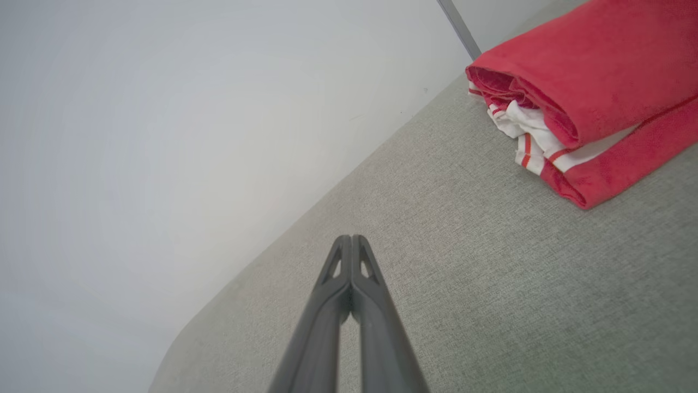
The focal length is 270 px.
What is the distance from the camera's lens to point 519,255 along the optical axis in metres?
0.163

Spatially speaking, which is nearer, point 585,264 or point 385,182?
point 585,264

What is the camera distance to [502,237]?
17.7 centimetres

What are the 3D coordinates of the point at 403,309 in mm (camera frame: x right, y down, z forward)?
(41, 83, 196)

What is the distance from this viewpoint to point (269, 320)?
313 millimetres

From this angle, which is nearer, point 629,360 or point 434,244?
point 629,360

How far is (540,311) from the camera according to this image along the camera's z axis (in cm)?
13.9

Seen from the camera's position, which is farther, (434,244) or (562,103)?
(434,244)

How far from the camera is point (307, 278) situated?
30.6 cm

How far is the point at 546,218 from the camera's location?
0.164 m

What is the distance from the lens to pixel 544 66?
6.97 inches

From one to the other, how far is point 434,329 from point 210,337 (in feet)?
1.316

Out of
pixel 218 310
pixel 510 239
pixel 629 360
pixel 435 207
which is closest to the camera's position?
pixel 629 360

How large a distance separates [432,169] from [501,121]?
0.072 metres

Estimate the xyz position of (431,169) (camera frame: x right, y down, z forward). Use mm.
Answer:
(85, -26, 270)

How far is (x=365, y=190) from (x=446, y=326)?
0.649 ft

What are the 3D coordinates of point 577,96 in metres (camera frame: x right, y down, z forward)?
(0.136, -0.058, 0.153)

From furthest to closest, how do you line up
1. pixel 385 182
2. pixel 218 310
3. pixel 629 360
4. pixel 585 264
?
pixel 218 310, pixel 385 182, pixel 585 264, pixel 629 360

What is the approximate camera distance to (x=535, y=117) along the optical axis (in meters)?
0.182

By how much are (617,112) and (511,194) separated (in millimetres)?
74

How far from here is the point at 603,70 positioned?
15.2 centimetres

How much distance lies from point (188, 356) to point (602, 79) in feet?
2.028

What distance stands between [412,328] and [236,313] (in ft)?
1.018
